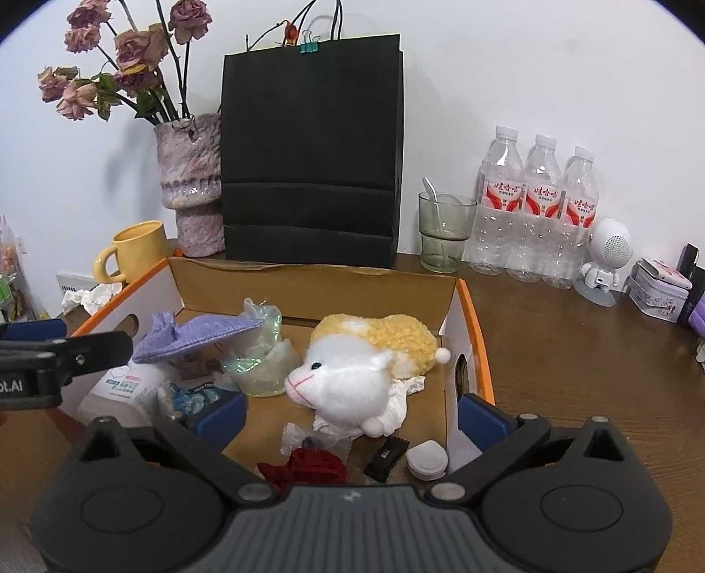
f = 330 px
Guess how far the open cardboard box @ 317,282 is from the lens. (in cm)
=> 32.6 cm.
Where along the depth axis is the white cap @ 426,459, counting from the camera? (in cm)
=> Approximately 20.7 cm.
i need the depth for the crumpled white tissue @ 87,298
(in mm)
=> 377 mm.
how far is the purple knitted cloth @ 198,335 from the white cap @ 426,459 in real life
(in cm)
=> ~17.8 cm
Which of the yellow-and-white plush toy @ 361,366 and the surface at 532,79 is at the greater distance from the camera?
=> The surface at 532,79 sits farther back.
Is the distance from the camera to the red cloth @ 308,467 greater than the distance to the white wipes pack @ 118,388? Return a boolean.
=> False
